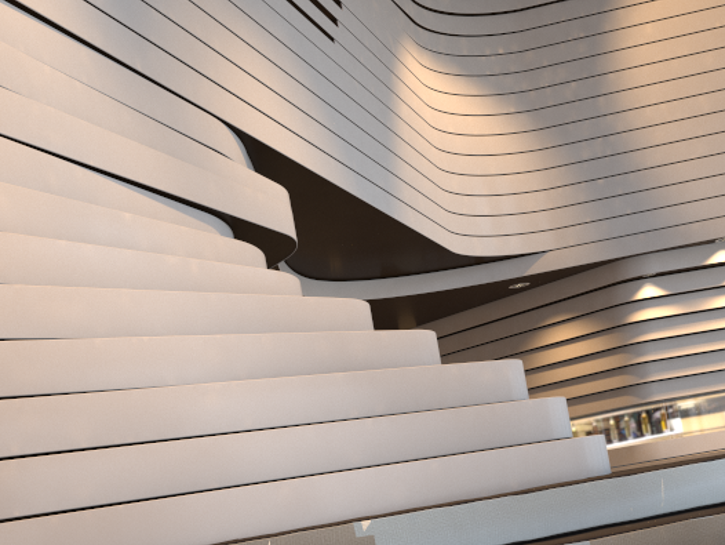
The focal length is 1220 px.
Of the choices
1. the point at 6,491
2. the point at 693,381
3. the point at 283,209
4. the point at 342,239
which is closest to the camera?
the point at 6,491

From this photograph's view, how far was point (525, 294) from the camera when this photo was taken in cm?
1194

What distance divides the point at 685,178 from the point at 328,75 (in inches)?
172

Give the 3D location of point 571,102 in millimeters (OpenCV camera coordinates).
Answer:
(1814, -1457, 11246)

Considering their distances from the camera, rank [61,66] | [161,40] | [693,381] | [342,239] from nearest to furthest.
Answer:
[61,66] → [161,40] → [342,239] → [693,381]

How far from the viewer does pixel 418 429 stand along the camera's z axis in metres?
4.45

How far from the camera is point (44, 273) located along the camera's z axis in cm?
387

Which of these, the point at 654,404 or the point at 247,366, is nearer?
the point at 247,366

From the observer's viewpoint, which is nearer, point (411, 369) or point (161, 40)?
point (411, 369)

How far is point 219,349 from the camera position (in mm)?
4174

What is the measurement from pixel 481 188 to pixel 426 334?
6.02m

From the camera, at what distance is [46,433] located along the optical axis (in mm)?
3549

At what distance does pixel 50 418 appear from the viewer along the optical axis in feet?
11.7

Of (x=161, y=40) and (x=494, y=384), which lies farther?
(x=161, y=40)

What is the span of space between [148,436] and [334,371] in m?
0.97

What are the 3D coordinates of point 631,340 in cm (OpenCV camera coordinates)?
(244, 63, 1136)

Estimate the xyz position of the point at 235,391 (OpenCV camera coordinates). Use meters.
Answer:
(-0.43, 0.39, 4.05)

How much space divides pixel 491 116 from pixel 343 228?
115 inches

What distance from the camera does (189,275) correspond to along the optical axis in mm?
4559

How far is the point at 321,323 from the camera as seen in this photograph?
4837 mm

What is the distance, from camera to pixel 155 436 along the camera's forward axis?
3.80 meters

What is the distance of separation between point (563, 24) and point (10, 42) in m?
7.83

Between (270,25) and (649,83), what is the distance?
5.18 m
